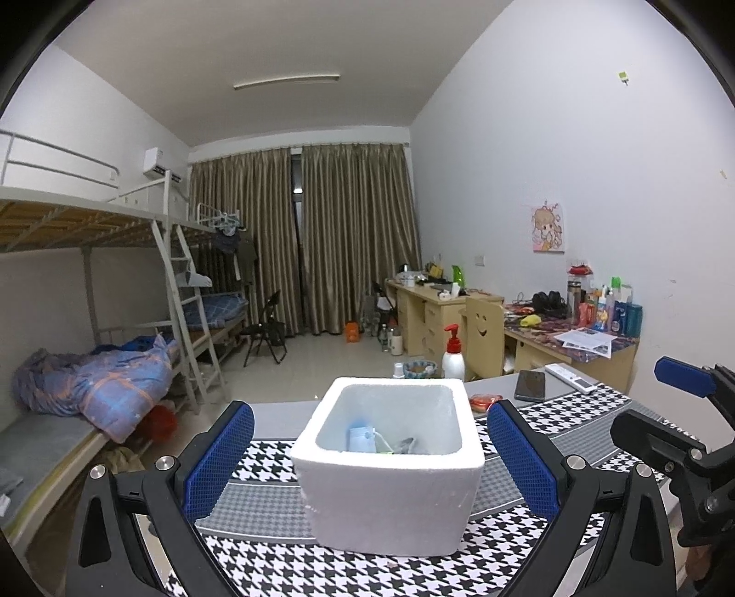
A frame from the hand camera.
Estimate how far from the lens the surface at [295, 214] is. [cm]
371.7 centimeters.
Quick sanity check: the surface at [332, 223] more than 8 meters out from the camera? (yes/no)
No.
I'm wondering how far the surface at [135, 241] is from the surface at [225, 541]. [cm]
280.5 centimeters.
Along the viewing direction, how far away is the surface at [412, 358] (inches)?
112.1 inches.
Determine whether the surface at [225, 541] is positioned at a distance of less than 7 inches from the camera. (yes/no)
No.
